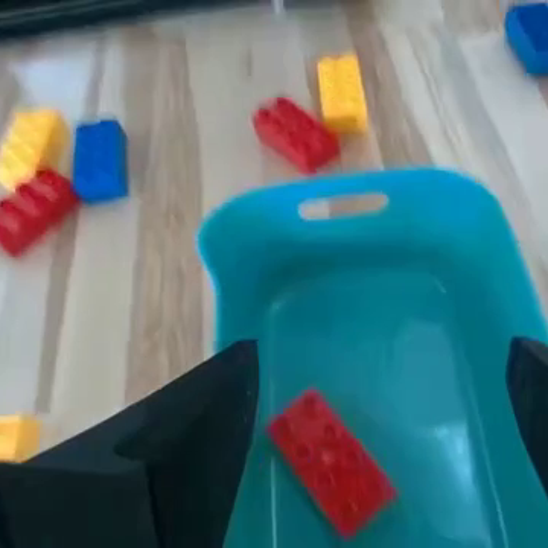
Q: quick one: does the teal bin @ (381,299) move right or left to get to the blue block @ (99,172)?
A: Left
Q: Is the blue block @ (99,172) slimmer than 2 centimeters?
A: No
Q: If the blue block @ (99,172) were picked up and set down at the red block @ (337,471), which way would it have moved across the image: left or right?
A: Right
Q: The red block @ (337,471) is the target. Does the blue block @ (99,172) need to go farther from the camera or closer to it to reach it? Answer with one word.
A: Closer
